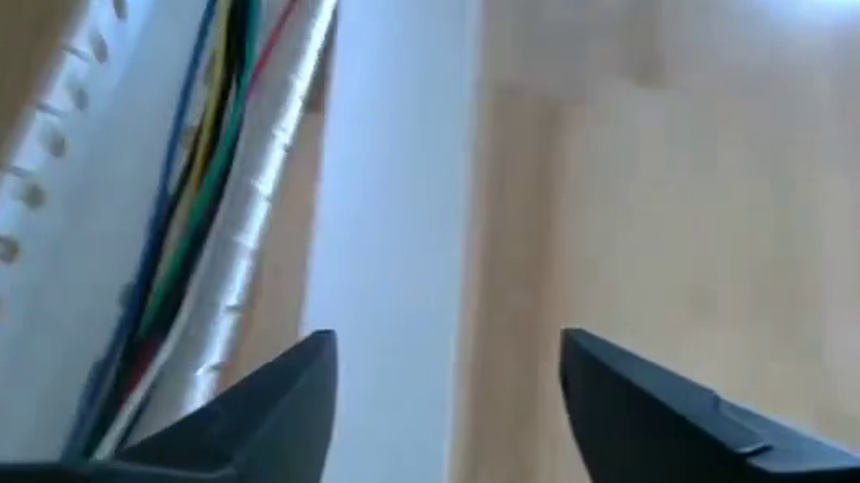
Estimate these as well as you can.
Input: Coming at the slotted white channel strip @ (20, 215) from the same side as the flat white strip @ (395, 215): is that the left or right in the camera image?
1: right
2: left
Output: 1
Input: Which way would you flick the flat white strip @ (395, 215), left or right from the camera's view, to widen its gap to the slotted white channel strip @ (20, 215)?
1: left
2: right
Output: 2
